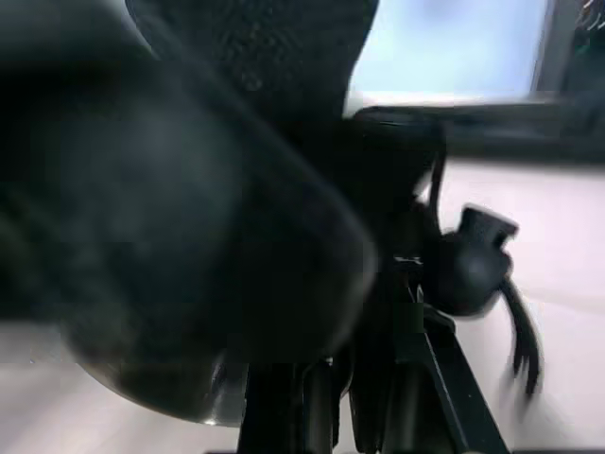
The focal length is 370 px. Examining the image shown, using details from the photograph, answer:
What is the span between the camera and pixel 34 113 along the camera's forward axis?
5.4 centimetres

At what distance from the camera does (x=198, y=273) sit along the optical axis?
0.061 m

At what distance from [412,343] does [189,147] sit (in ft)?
0.156

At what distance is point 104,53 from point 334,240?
0.150 ft

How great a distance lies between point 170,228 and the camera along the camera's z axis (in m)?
0.059

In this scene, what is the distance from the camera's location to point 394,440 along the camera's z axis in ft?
0.203

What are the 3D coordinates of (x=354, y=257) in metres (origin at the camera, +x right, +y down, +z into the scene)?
(0.010, 0.005, 0.064)

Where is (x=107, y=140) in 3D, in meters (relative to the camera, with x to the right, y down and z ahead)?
(-0.029, -0.013, 0.056)

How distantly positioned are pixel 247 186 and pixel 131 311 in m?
0.029

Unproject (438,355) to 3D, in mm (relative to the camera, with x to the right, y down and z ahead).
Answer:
(23, 21, 61)

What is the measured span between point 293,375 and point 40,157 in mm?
52

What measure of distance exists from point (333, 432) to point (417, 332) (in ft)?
0.072

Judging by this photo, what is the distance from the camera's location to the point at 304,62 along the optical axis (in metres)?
0.057

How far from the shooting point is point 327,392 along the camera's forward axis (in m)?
0.063

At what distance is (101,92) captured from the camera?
0.182 ft

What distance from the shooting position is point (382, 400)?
0.211ft

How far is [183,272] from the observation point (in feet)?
0.200

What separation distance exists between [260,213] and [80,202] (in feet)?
0.092
